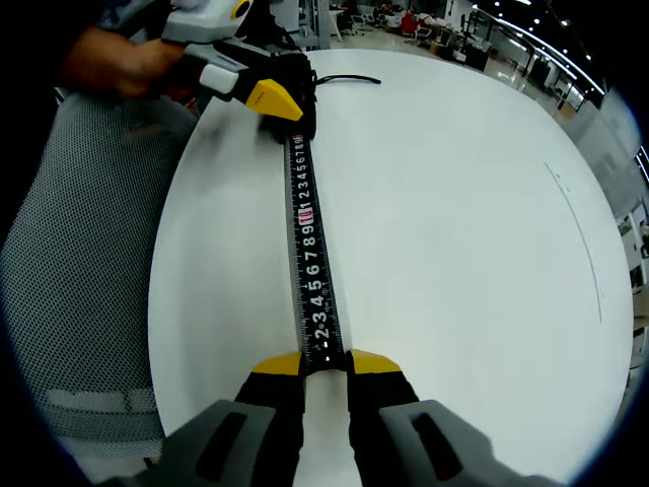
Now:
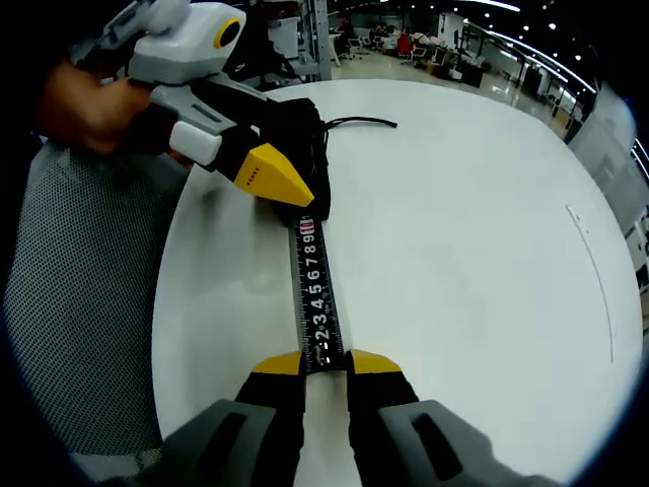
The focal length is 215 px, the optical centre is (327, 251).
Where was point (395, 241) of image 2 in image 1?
[370, 158]
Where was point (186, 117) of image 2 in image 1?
[213, 62]
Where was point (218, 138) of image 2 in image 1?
[236, 74]
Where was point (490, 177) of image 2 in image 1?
[466, 127]
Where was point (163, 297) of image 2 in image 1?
[170, 209]
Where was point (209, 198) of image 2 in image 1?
[216, 135]
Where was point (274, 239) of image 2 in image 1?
[270, 156]
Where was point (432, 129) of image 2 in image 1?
[416, 89]
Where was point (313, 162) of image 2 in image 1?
[303, 93]
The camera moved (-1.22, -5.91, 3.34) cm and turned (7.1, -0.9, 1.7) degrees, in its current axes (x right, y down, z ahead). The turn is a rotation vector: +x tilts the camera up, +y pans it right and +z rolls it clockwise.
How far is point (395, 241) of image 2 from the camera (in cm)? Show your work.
In image 1: (370, 158)
Lens distortion: too large to triangulate
Estimated depth ≈ 16.6 cm
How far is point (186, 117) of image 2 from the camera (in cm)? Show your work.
In image 1: (213, 62)
Lens distortion: too large to triangulate
Estimated depth ≈ 8.5 cm
